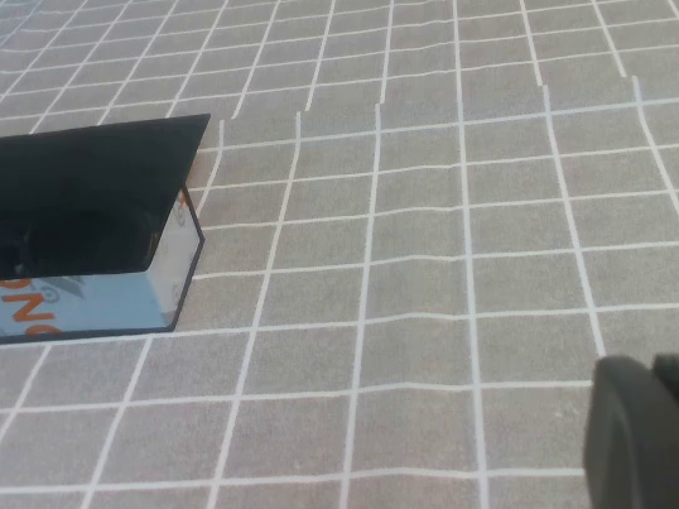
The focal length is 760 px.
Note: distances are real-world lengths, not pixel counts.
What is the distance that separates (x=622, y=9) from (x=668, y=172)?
0.672 ft

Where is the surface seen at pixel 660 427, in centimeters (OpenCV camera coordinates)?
(3.8, 2.1, 9.0)

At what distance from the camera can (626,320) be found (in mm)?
312

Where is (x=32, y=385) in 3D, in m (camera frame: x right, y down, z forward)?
(-0.134, 0.057, 0.335)

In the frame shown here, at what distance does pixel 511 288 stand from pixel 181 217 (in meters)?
0.162

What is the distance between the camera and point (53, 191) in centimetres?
38.7

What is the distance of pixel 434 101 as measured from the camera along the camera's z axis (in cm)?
47.7

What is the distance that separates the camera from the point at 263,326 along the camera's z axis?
0.341 metres

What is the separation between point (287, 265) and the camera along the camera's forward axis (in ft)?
1.223

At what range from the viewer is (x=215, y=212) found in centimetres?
41.8

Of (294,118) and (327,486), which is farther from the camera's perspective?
(294,118)

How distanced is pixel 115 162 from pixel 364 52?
0.224m

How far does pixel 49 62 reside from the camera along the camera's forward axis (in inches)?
24.42

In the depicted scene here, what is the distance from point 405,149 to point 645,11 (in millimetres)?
224

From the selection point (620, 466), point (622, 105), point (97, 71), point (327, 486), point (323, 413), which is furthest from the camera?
point (97, 71)

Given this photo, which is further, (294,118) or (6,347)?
(294,118)

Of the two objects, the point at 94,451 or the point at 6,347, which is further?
the point at 6,347

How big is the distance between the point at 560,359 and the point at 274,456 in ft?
0.389

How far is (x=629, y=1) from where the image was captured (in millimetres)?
547

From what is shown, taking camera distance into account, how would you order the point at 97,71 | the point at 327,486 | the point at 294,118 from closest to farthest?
the point at 327,486
the point at 294,118
the point at 97,71

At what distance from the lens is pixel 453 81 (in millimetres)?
495

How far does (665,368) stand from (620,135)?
1.102 ft

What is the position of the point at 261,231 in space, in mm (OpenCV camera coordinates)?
(-41, -12, 398)
